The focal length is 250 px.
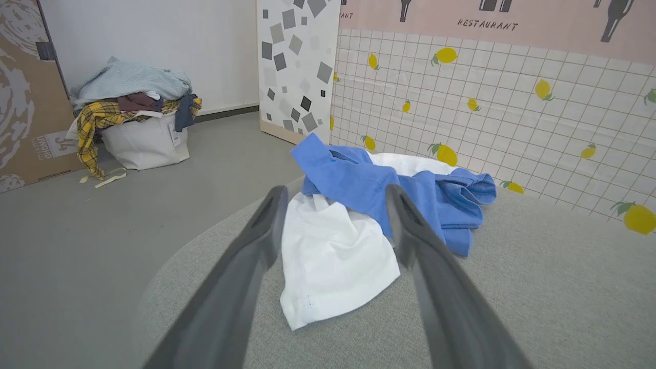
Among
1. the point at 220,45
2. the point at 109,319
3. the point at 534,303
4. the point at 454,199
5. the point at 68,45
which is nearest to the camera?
the point at 534,303

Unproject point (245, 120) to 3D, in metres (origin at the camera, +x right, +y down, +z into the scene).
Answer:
(-0.615, -0.424, 1.943)

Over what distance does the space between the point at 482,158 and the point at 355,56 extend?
0.666m

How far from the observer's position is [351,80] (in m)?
1.158

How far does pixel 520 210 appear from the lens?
1.299ft

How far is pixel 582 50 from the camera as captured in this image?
0.677 meters

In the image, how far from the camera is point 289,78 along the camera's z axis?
1.377m

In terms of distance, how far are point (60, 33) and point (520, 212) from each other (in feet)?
6.117

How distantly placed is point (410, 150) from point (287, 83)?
0.766 m

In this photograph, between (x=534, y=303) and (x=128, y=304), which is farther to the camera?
(x=128, y=304)

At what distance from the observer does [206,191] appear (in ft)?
3.635

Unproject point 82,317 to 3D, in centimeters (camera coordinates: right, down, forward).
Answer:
(-61.3, 35.9, 60.4)

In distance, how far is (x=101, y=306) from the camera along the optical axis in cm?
63.6

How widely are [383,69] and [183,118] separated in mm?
949

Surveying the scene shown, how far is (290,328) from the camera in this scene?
8.52 inches

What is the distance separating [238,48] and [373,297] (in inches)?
77.44

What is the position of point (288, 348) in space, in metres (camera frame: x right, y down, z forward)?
(-0.030, 0.140, 0.202)

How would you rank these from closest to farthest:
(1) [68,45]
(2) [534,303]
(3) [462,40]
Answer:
(2) [534,303]
(3) [462,40]
(1) [68,45]

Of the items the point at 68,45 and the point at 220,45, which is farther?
the point at 220,45

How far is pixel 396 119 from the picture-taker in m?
1.093

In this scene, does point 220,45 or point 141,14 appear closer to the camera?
point 141,14

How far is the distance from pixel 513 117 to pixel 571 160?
0.218m

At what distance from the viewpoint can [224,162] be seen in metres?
1.347
